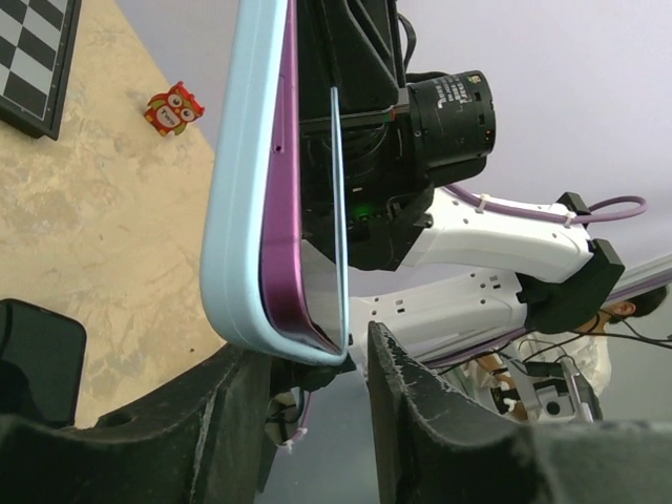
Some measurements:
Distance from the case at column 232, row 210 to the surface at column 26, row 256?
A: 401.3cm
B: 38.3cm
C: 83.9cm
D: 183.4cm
B: 38.3cm
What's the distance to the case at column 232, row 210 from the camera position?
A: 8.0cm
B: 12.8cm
A: 8.0cm
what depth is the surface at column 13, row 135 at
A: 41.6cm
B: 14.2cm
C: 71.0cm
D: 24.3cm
A: 41.6cm
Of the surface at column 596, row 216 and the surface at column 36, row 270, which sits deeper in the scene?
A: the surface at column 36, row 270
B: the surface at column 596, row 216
B: the surface at column 596, row 216
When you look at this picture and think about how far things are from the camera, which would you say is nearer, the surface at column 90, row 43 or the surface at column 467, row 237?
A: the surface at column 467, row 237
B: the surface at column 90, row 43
A: the surface at column 467, row 237
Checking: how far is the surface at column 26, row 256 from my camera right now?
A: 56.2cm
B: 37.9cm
B: 37.9cm
